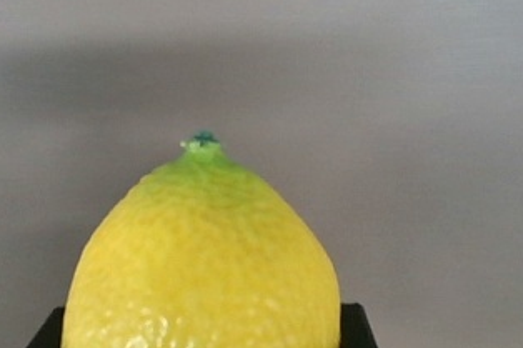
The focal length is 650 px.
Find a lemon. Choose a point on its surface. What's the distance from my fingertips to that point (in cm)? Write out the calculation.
Where the fingertips would meet: pixel (208, 328), depth ≈ 16.4 cm
Lemon: pixel (200, 333), depth ≈ 10.3 cm
Ahead = object depth − fingertip depth = 10.3 − 16.4 = -6.1 cm
Right of the fingertips ≈ 0.3 cm
Down from the fingertips ≈ -2.1 cm
Total distance = √(ahead² + right² + down²) = √((-6.1)² + 0.3² + (-2.1)²) = 6.5 cm
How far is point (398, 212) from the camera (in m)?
0.245
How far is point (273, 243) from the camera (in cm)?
11.8
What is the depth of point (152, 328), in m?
0.105
